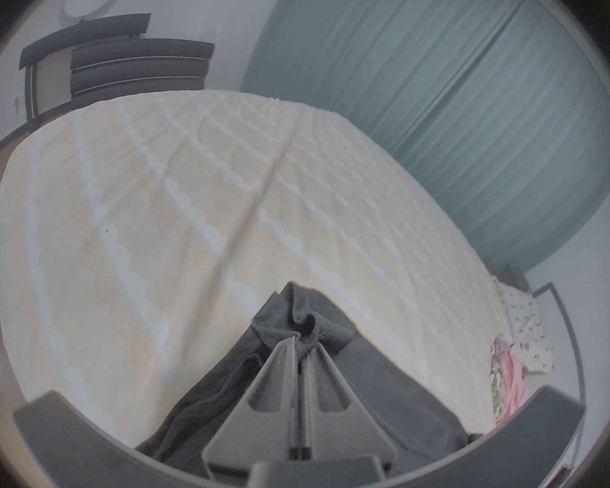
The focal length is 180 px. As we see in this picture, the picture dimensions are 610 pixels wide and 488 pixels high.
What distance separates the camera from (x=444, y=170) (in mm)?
1085

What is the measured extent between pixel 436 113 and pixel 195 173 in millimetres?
1546

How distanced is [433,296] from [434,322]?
0.06 meters

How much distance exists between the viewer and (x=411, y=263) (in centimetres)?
30.7

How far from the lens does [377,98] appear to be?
1074mm

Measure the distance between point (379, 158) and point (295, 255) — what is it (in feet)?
2.41

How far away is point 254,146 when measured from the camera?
280 millimetres

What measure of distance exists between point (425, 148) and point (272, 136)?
51.92 inches

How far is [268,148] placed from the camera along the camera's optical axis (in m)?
0.29

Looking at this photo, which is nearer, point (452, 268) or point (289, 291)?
point (289, 291)

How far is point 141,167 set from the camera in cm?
14.8

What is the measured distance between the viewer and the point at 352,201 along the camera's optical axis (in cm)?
32.1

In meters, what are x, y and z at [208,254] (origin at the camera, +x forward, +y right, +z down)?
(0.139, -0.082, 0.008)

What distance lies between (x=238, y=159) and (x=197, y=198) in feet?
0.35

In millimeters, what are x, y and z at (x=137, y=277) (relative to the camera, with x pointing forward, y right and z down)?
(98, -123, 24)

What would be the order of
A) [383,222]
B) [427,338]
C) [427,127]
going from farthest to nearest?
[427,127], [383,222], [427,338]

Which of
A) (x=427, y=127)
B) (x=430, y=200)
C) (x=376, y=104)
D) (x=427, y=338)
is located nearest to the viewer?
(x=427, y=338)

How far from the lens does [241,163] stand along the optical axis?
23.5 cm

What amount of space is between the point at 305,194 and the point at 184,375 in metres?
0.25

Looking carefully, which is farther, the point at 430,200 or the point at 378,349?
the point at 430,200

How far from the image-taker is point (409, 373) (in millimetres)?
166

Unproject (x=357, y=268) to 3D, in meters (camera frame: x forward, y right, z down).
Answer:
(0.221, 0.066, 0.031)

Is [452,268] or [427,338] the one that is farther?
[452,268]
